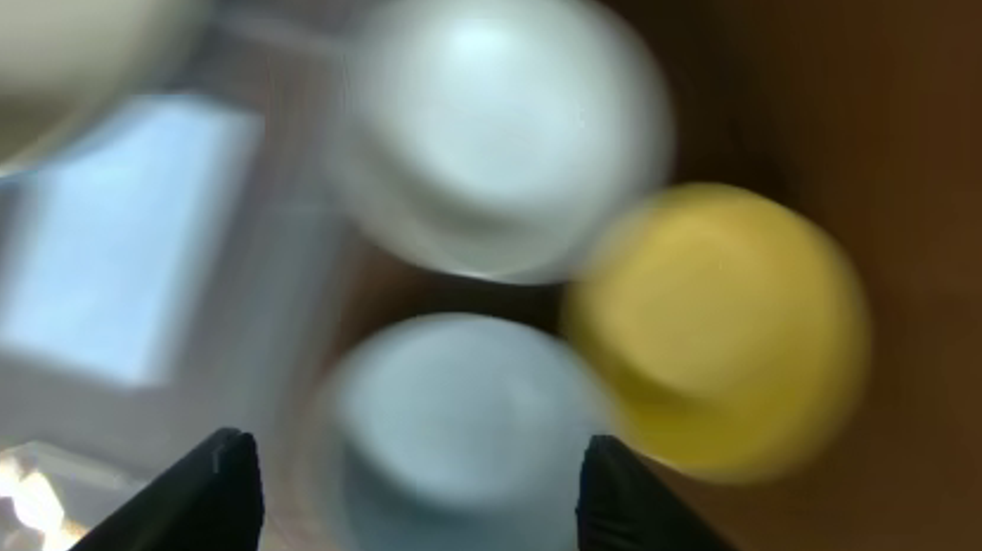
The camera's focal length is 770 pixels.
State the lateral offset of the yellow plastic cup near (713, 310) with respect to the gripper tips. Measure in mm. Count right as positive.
+144

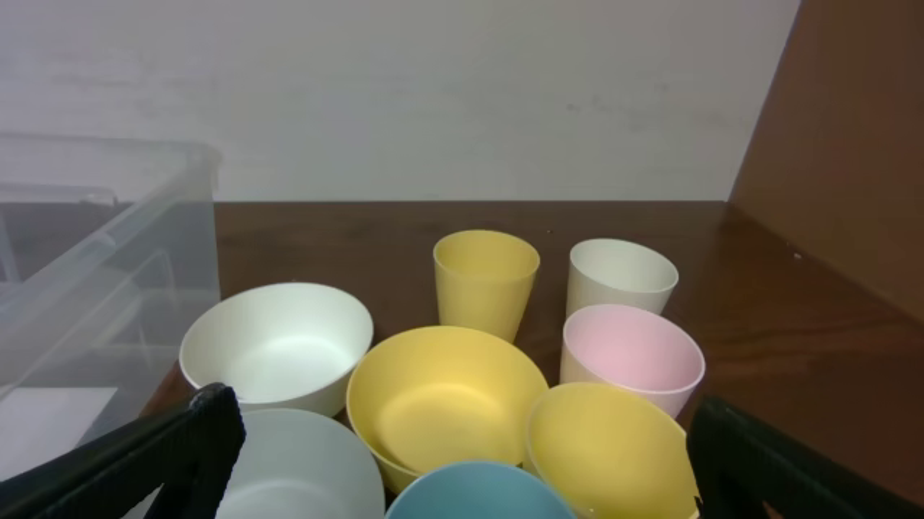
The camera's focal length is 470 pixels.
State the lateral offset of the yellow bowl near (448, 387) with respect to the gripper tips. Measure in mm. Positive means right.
-8

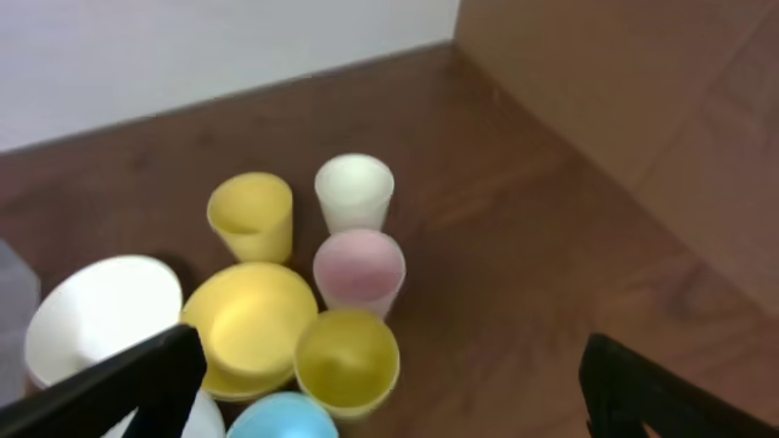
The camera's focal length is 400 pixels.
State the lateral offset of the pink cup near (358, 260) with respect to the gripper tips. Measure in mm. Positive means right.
-28

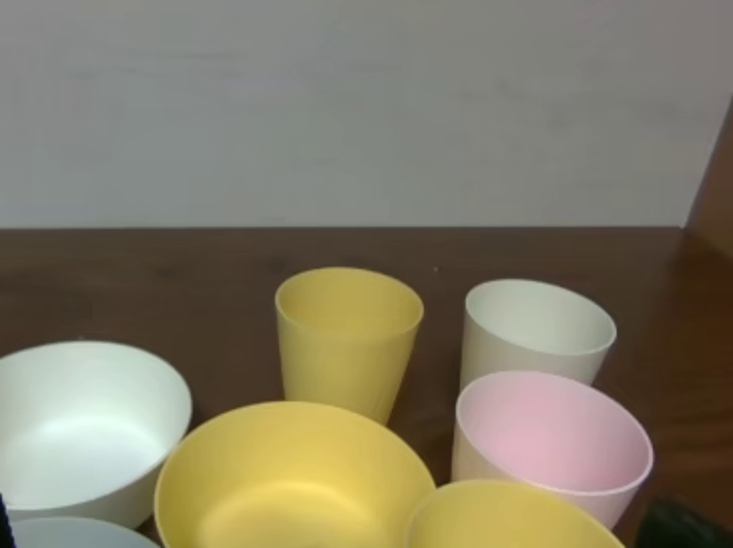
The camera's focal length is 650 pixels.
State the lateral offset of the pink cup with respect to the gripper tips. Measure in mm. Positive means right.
+110

